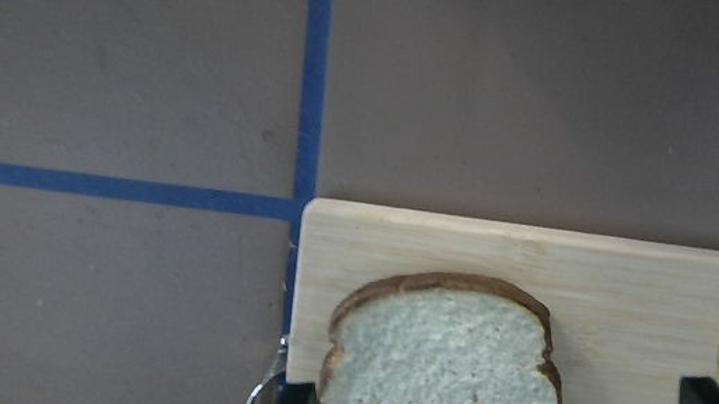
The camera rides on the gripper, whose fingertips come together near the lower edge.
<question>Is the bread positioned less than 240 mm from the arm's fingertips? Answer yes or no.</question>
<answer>yes</answer>
